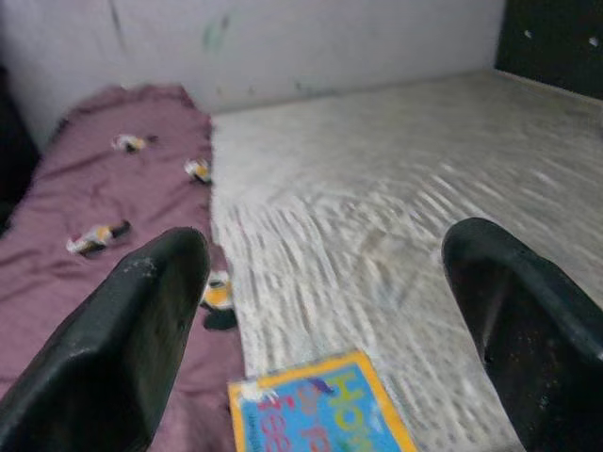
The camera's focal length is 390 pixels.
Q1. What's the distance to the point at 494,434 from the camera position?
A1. 41.3 cm

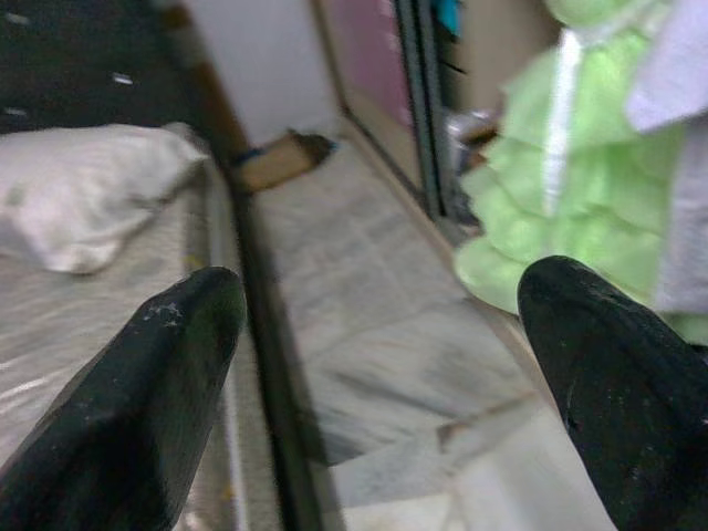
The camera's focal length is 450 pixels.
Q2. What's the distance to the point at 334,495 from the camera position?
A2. 80.2 cm

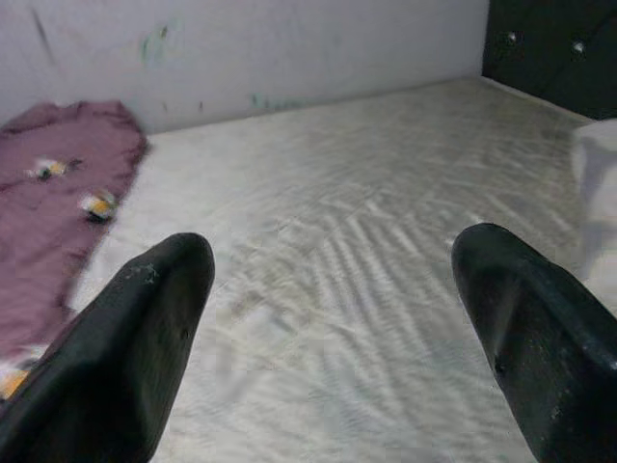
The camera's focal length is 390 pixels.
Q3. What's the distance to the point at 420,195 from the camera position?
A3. 80.8 cm

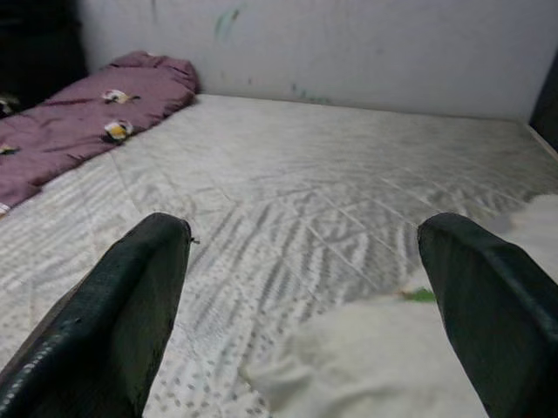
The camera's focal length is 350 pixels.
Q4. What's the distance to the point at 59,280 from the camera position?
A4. 56.4 cm

